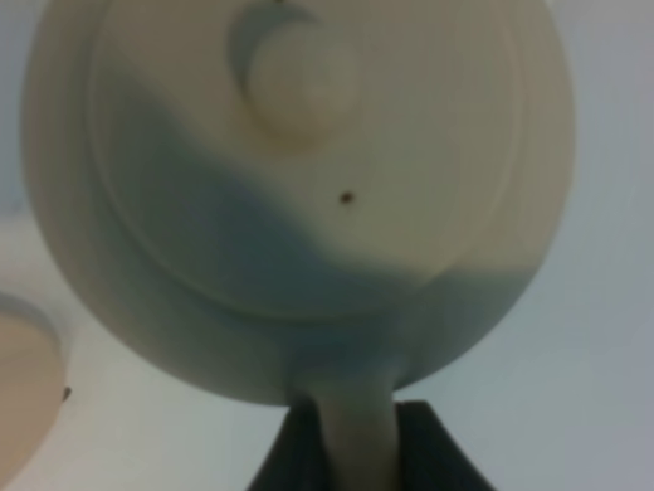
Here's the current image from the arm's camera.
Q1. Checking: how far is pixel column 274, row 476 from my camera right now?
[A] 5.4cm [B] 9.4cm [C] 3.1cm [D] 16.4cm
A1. B

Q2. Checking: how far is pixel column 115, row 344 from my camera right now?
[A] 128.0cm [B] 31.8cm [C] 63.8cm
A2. B

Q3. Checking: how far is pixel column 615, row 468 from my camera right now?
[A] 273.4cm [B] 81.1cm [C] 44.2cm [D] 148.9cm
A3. C

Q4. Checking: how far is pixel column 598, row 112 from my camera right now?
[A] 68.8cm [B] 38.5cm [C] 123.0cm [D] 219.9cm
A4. B

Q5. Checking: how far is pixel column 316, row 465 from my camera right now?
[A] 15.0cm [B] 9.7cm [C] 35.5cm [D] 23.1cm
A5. B

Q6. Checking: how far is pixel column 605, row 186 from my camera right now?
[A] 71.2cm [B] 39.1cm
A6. B

